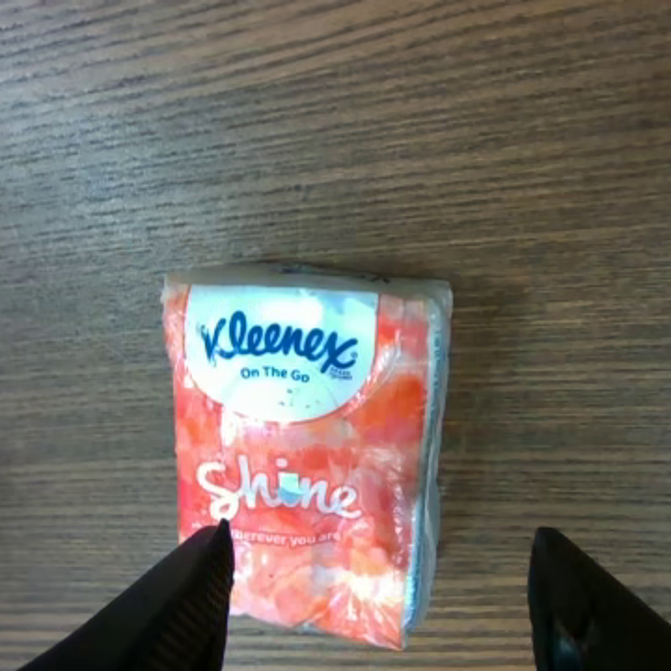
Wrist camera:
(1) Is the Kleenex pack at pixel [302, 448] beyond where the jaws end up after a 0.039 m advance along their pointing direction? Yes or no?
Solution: No.
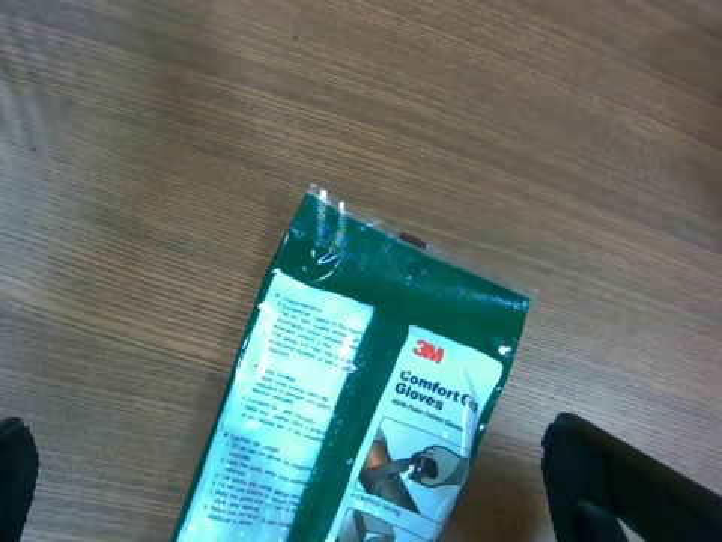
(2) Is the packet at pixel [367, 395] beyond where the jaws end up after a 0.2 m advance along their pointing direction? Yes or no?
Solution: No.
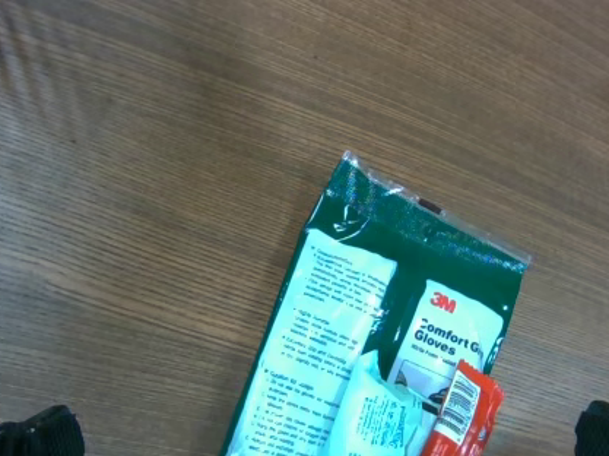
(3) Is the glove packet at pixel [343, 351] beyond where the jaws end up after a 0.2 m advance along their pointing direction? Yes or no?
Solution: No.
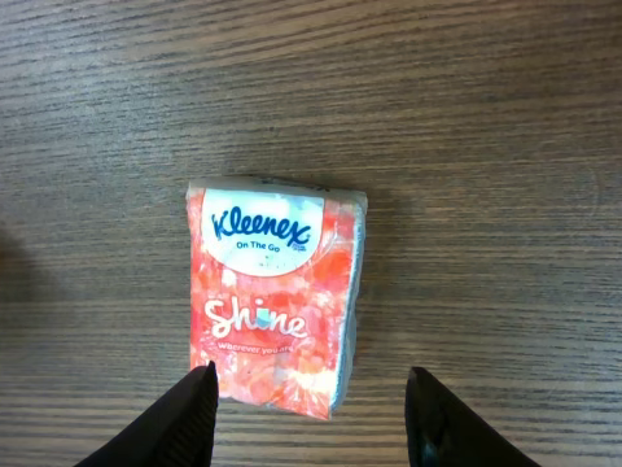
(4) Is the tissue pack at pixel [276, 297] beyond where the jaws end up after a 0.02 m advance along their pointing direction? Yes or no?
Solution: Yes.
